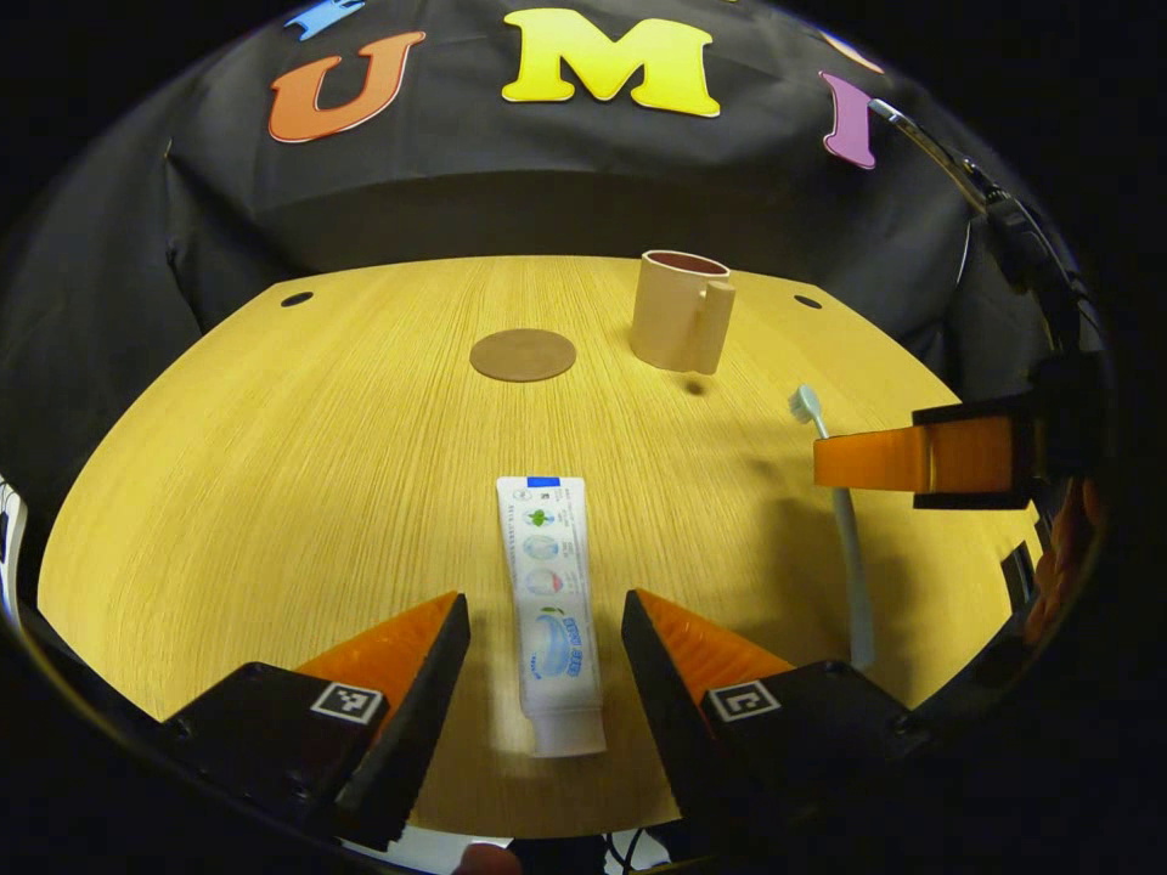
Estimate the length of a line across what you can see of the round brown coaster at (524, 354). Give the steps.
True span ≈ 8.8 cm
Edge pixels: (471, 355), (575, 355)
Span in pixels = 575 - 471 = 104 px
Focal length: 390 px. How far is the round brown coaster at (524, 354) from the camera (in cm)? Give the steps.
Depth = focal length × true span / span in pixels = 390 × 8.8 / 104 = 33.0 cm
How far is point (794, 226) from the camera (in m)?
0.491
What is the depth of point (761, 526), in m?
0.195
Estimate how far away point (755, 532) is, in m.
0.193
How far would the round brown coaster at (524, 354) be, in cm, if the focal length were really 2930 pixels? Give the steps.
Depth = focal length × true span / span in pixels = 2930 × 8.8 / 104 = 247.9 cm
